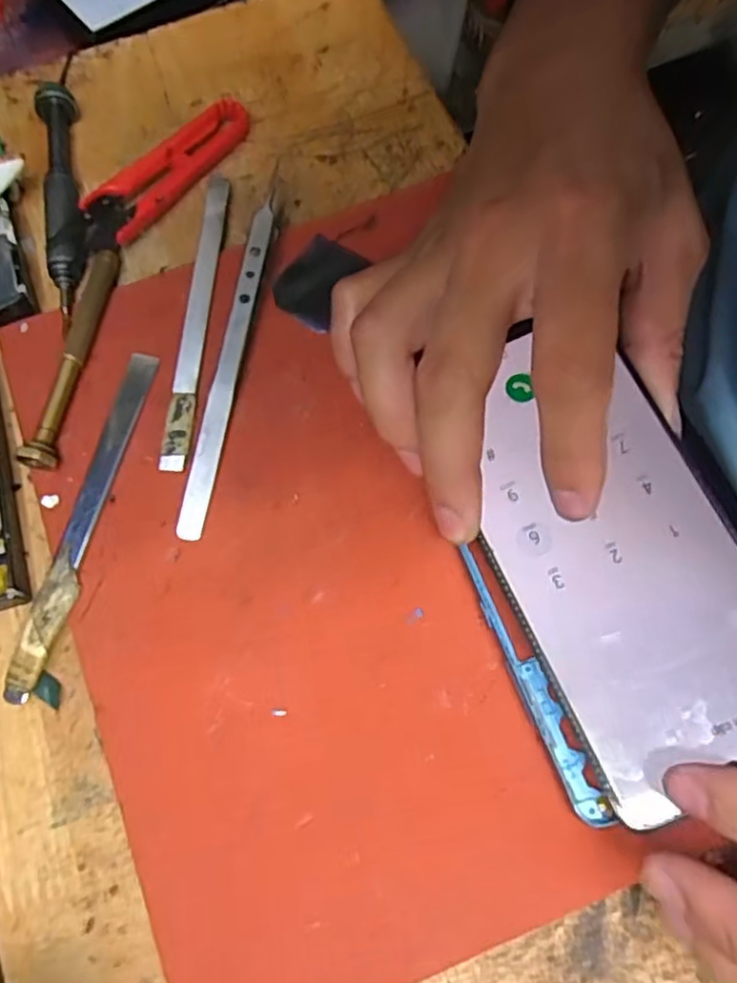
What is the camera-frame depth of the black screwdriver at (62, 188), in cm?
28.6
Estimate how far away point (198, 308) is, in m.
0.265
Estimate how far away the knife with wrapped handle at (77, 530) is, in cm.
24.0
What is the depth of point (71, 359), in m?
0.252
